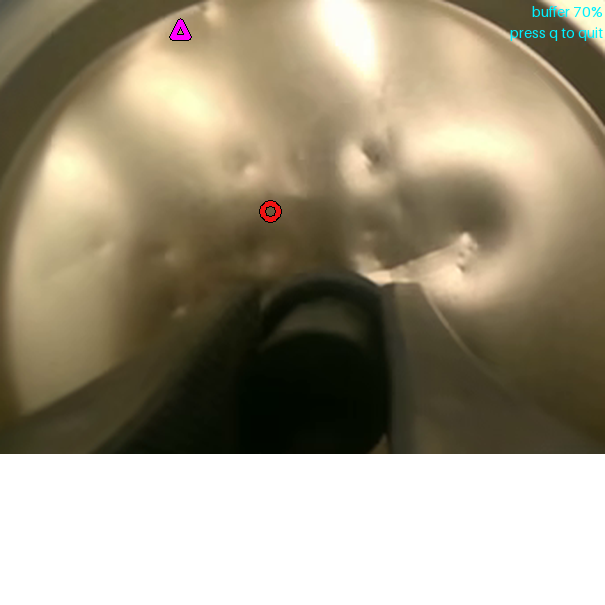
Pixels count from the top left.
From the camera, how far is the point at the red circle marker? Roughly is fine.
approx. 17 centimetres
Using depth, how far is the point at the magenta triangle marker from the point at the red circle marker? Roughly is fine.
approx. 5 centimetres
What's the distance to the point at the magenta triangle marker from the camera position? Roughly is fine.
approx. 17 centimetres
